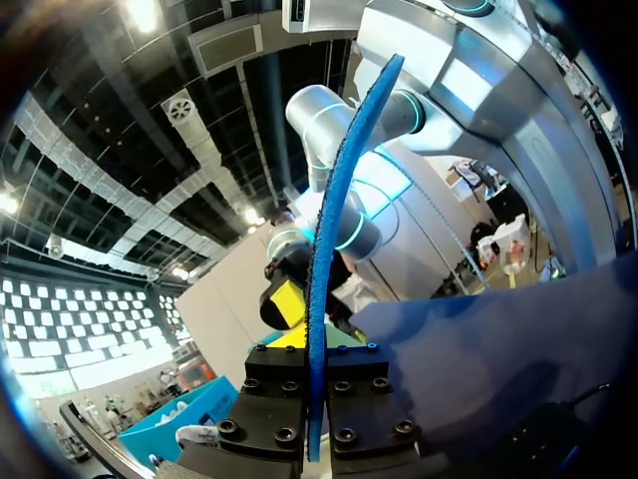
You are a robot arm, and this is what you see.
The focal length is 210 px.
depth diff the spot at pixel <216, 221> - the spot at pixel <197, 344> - 12 feet.
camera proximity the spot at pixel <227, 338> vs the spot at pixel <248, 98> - The spot at pixel <227, 338>.
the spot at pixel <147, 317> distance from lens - 15 feet.
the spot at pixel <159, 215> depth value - 13 feet.
